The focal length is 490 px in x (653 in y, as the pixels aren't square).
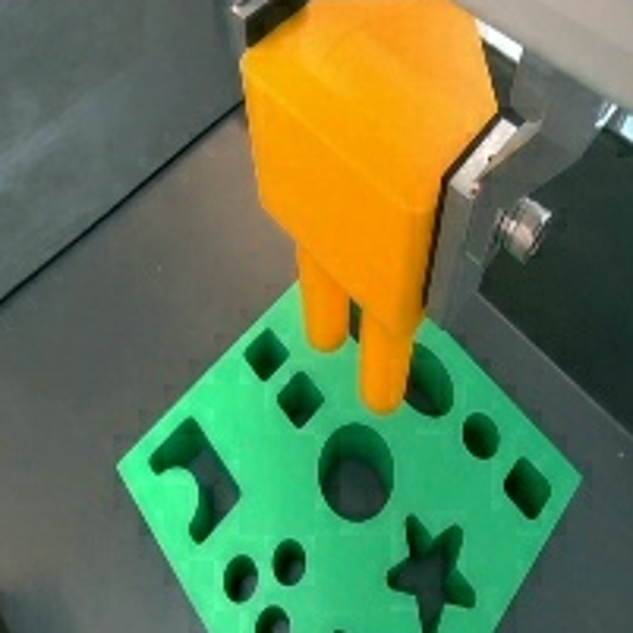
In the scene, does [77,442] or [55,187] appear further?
[55,187]

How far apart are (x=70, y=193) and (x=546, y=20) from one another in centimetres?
49.3

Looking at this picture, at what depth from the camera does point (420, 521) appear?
32.1cm

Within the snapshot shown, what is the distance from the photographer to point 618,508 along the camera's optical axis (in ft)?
1.207

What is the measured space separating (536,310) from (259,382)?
0.235 m

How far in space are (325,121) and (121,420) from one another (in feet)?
1.138

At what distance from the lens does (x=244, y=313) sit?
1.472ft

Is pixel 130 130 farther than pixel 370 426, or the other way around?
pixel 130 130

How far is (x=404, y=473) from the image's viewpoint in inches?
13.13

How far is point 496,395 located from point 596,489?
0.349 feet

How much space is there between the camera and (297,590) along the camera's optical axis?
12.07 inches

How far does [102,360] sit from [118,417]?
4.6cm

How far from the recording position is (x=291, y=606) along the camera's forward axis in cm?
30.3

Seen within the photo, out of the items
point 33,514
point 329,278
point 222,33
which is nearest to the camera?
point 329,278

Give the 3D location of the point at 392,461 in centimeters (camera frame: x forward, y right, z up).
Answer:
(34.0, 5.3, -7.5)

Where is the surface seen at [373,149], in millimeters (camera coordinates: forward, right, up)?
(114, 13, 29)

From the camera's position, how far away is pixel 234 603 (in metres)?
0.304

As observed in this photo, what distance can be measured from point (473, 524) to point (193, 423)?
202 mm

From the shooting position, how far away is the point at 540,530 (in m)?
0.316

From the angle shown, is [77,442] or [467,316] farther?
[467,316]

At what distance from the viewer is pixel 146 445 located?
348 millimetres

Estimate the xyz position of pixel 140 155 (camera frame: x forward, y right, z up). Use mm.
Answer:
(507, -181, 124)

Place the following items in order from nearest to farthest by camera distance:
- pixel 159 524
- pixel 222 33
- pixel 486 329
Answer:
pixel 159 524 < pixel 486 329 < pixel 222 33
